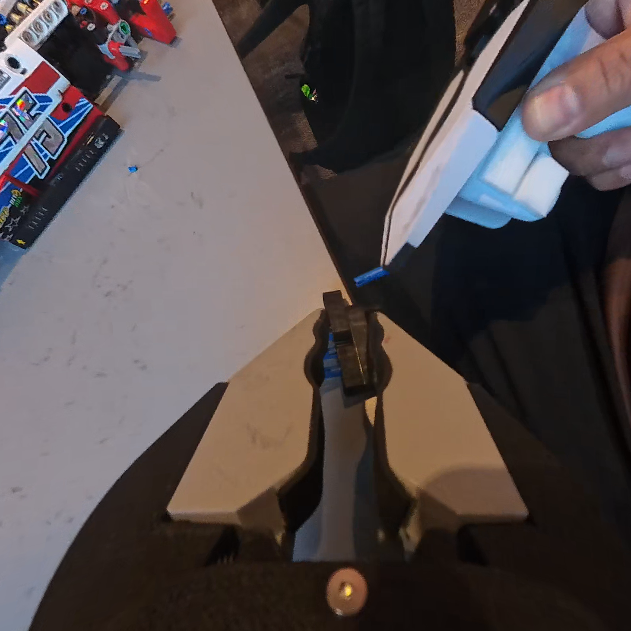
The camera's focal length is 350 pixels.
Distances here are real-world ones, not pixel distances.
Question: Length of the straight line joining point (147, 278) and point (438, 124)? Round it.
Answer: The actual distance between point (147, 278) and point (438, 124) is close to 17 cm.

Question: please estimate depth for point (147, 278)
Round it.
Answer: The camera depth at point (147, 278) is 20 cm.

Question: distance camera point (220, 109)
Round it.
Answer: The distance from the camera to point (220, 109) comes out to 23 cm.

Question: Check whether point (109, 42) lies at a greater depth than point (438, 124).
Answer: yep

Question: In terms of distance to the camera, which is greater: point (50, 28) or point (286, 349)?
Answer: From the camera's viewpoint, the farther of point (50, 28) and point (286, 349) is point (50, 28).

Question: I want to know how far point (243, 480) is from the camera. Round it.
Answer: From where the picture was taken, point (243, 480) is about 7 cm away.

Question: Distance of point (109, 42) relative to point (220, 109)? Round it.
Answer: The Euclidean distance from point (220, 109) to point (109, 42) measures 9 cm.

